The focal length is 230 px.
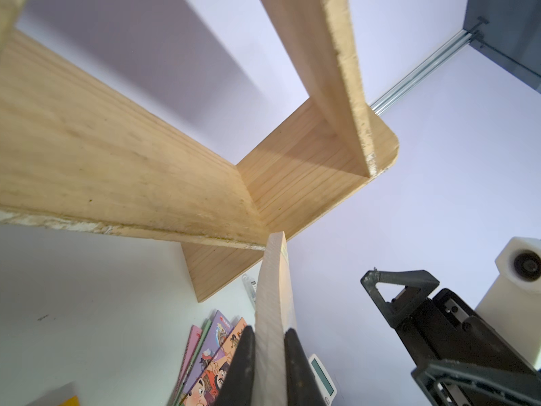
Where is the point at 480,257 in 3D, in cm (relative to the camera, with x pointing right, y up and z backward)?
(58.7, -14.2, -63.6)

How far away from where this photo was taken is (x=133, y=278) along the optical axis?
415 mm

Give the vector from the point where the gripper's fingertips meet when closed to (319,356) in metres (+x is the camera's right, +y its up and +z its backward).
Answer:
(0.166, -0.437, -0.670)

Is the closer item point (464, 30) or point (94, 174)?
point (94, 174)

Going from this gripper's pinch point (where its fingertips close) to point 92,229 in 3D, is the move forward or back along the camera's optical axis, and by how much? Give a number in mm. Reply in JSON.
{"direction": "forward", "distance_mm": 88}

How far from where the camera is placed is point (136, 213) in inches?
8.77

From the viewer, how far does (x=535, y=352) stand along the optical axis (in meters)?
0.166

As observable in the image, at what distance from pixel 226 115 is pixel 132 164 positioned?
37.6 cm

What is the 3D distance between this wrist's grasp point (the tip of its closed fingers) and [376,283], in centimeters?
17.6

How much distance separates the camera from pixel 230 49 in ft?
1.588

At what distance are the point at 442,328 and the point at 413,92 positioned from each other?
2.614 feet

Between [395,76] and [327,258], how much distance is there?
0.621 meters

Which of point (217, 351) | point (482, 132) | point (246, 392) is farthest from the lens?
point (482, 132)

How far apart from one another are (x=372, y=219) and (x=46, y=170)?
31.32 inches

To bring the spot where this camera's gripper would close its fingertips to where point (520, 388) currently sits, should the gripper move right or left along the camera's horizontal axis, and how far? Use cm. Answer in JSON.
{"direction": "right", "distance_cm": 16.1}

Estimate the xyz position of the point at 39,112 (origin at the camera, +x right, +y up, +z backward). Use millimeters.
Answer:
(-204, 75, -200)

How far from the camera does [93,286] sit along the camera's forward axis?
0.354m

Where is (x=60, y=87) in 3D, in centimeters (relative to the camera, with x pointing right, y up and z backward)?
(-21.9, 11.3, -23.7)

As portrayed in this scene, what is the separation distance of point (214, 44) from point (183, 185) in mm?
310

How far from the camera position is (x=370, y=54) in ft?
2.151

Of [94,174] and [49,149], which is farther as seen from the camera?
[94,174]

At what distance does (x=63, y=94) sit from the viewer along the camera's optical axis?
0.773ft

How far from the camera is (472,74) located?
72.0 cm

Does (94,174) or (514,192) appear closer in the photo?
(94,174)

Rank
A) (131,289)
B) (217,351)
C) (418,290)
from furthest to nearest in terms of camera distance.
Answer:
1. (217,351)
2. (131,289)
3. (418,290)

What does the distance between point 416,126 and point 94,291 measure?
3.080 feet

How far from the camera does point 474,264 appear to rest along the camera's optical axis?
63.8cm
